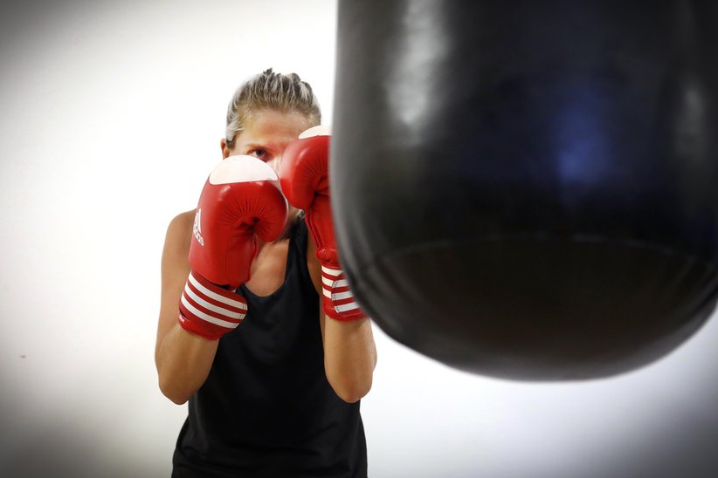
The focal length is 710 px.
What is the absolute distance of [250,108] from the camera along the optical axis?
1548mm

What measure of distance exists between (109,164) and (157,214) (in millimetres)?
252

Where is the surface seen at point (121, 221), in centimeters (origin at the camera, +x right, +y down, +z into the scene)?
(-82, -6, 246)

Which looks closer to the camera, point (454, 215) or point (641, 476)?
point (454, 215)

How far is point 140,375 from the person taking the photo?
7.86 feet

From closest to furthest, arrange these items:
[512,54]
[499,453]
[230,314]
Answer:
[512,54], [230,314], [499,453]

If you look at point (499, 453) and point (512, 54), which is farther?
point (499, 453)

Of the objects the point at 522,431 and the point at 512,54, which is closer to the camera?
the point at 512,54

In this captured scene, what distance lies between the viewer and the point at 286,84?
1.57 meters

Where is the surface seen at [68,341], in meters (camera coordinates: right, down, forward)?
(-0.99, 0.35, 2.43)

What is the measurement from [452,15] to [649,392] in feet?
7.06

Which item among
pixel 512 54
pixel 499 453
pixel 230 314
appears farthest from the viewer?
pixel 499 453

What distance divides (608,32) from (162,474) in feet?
6.99

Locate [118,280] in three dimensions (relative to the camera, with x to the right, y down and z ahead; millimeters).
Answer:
(-826, 142, 2440)

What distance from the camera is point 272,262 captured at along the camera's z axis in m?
1.64

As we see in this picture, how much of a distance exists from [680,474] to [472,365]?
2059mm

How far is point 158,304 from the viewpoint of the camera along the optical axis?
2.41 m

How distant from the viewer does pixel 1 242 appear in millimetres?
2487

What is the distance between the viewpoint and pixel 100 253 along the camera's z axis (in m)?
2.45

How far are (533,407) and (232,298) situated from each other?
1.48 meters

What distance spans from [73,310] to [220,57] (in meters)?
1.03

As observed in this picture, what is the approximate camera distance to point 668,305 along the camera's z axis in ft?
2.05

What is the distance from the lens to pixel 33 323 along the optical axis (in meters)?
2.45
